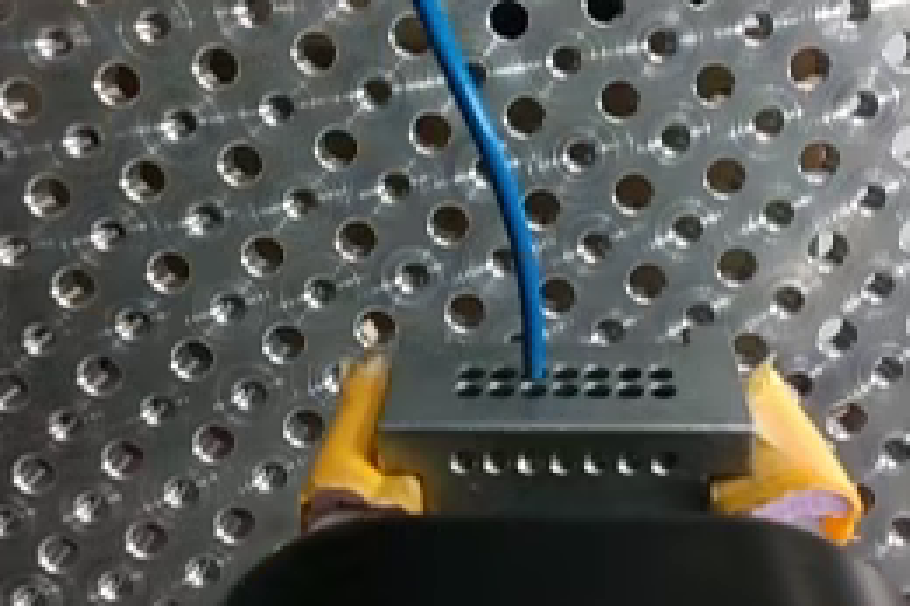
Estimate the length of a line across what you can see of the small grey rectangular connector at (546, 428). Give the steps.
Physical size ~ 4.3 cm
Opposite edges: (379, 430), (750, 426)
Size in the image = sqrt((750 - 379)**2 + (430 - 426)**2) = 371 px
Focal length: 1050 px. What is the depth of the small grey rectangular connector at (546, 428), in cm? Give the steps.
Depth = focal length * physical size / size in the image = 1050 * 4.3 / 371 = 12.2 cm
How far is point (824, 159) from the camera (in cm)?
23.1
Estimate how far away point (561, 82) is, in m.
0.22
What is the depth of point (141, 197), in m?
0.22
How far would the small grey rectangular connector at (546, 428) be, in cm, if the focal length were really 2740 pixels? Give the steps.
Depth = focal length * physical size / size in the image = 2740 * 4.3 / 371 = 31.8 cm
